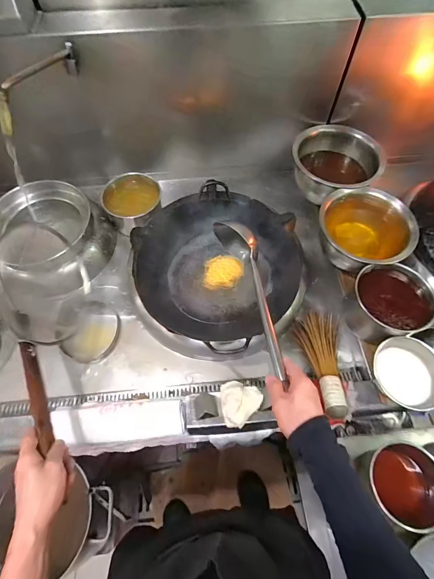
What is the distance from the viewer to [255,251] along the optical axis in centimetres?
72.3

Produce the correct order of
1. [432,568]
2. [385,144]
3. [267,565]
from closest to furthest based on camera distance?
1. [267,565]
2. [432,568]
3. [385,144]

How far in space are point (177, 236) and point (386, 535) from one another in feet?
2.537

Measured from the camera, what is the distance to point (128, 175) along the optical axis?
1030mm

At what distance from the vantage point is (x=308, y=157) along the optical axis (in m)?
1.041

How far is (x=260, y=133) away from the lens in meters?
1.209

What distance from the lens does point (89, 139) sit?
3.774ft

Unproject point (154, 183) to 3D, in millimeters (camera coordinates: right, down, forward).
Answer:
(-214, -362, 1043)

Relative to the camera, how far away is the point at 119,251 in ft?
3.382

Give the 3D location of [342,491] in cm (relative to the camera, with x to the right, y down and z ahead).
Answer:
(17.2, 27.8, 42.2)

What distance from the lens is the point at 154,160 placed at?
4.232 feet

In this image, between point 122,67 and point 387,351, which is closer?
point 387,351

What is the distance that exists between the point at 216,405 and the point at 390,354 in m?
0.464

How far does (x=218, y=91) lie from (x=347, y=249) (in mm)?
750

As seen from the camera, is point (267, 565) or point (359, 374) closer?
point (267, 565)

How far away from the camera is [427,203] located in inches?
36.61

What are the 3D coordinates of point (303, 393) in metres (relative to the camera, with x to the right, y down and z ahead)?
(0.135, 0.162, 0.478)

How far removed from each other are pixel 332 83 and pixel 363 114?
0.167 meters

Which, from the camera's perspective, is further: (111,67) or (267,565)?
(111,67)

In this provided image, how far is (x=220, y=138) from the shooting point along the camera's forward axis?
125.3cm

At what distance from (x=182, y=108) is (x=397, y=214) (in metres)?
0.858

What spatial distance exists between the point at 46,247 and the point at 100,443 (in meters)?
0.615

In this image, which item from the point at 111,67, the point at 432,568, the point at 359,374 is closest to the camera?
the point at 432,568
